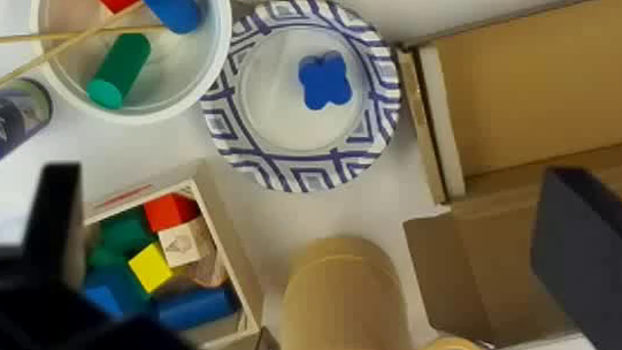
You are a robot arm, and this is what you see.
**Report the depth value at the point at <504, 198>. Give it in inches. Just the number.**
25

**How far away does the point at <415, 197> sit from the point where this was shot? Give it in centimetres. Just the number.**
68

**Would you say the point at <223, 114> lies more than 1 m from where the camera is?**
no

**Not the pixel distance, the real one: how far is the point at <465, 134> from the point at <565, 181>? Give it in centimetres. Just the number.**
51

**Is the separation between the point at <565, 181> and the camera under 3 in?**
no

